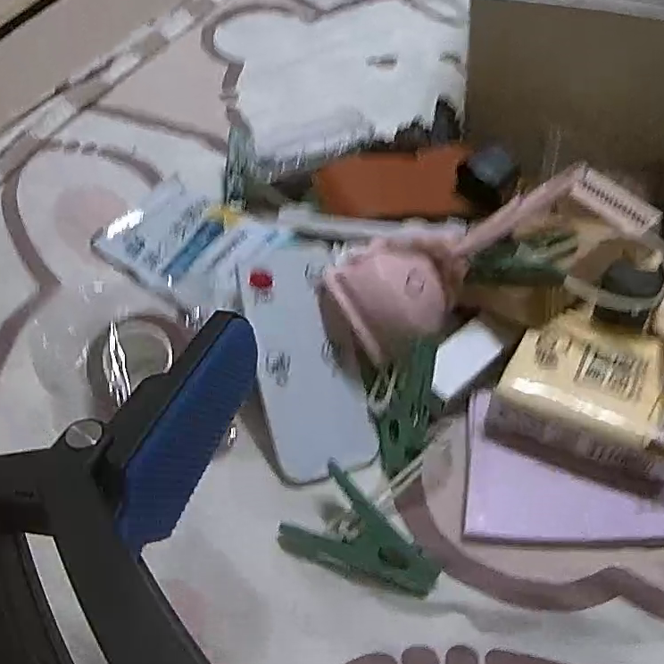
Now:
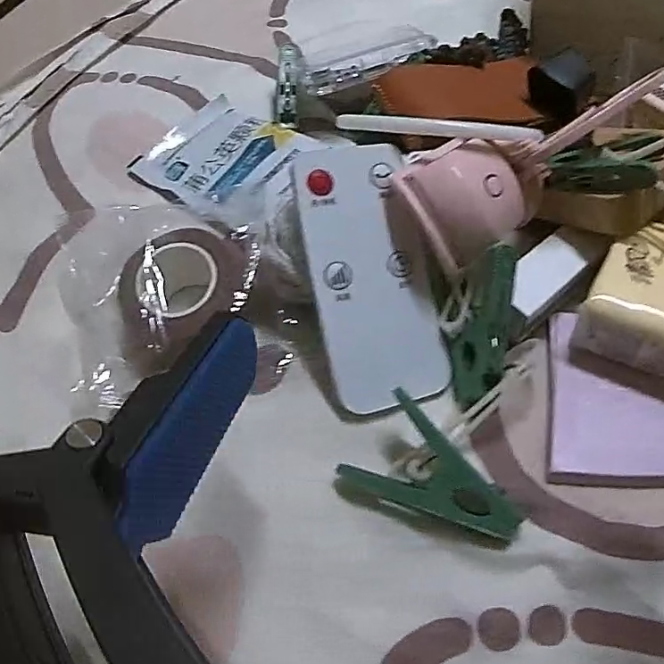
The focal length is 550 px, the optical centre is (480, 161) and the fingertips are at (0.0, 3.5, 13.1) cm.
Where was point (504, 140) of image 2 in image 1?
[428, 239]
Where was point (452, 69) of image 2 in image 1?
[386, 162]
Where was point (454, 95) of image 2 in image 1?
[386, 190]
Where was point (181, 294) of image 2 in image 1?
[142, 370]
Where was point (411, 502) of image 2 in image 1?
[343, 556]
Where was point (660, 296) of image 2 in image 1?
[565, 383]
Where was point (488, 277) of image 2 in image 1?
[410, 364]
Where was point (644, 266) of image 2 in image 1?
[552, 354]
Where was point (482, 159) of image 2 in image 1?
[405, 260]
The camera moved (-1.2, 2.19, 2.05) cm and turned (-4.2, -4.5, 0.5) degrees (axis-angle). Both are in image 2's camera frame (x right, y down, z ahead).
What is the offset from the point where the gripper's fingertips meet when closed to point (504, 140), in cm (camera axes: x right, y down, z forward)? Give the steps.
Match in image 1: (428, 239)
Lens distortion: small
Without the rotation = (428, 239) rotated by (4.2, 4.5, -0.5) degrees = (472, 198)
Shift in y = 198 - 140 = 58 px
Pixels from centre = 198 - 161 = 37 px
Depth = (focal length * move down - pixels from centre * move ahead) / shift = (550 * 2.19 - 37 * 2.05) / 58 = (1204.5 - 75.85) / 58 = 1128.65 / 58 = 19.5 cm
Right of the camera = (x - centre x) * depth / focal length = (504 - 480) * 19.5 / 550 = 0.9 cm
Down from the camera = (y - centre y) * depth / focal length = (140 - 161) * 19.5 / 550 = -0.7 cm
Offset = (right, down, depth) - fingertips = (0.9, -0.7, 19.5) - (0.0, 3.5, 13.1) = (0.9, -4.2, 6.4) cm
Between the fingers? no
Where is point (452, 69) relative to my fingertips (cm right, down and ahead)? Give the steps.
Match in image 1: (386, 162)
Lens distortion: small
Without the rotation = (386, 162) rotated by (4.2, 4.5, -0.5) degrees = (430, 122)
Shift in y = 122 - 69 = 53 px
Pixels from centre = 122 - 161 = -39 px
Depth = (focal length * move down - pixels from centre * move ahead) / shift = (550 * 2.19 - (-39) * 2.05) / 53 = (1204.5 - (-79.95)) / 53 = 1284.45 / 53 = 24.2 cm
Right of the camera = (x - centre x) * depth / focal length = (452 - 480) * 24.2 / 550 = -1.2 cm
Down from the camera = (y - centre y) * depth / focal length = (69 - 161) * 24.2 / 550 = -4.0 cm
Offset = (right, down, depth) - fingertips = (-1.2, -4.0, 24.2) - (0.0, 3.5, 13.1) = (-1.2, -7.5, 11.1) cm
Between the fingers? no
